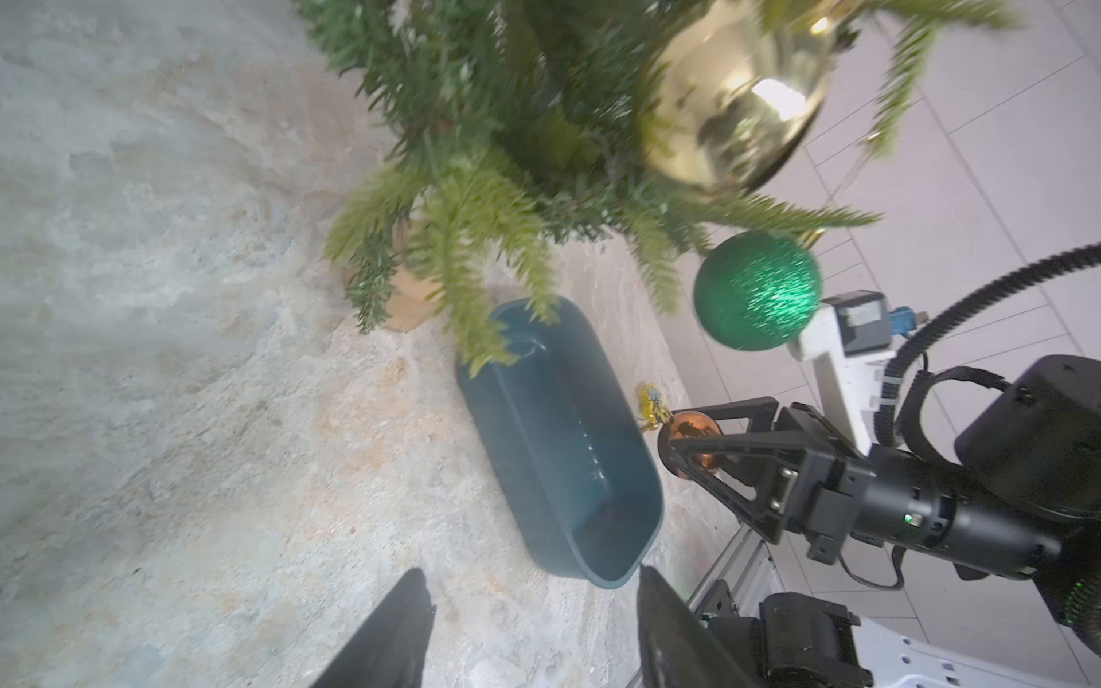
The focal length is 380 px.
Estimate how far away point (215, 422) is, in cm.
22.2
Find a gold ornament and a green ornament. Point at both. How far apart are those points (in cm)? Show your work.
Gold ornament: at (740, 82), depth ≈ 11.0 cm
Green ornament: at (758, 280), depth ≈ 17.8 cm
Gap in the image plane ≈ 6.0 cm
Depth gap = 17.8 - 11.0 = 6.8 cm
Distance = sqrt(gap in the image plane^2 + depth gap^2) = sqrt(6.0^2 + 6.8^2) = 9.1 cm
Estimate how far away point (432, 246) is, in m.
0.115
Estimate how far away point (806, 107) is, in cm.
11.4
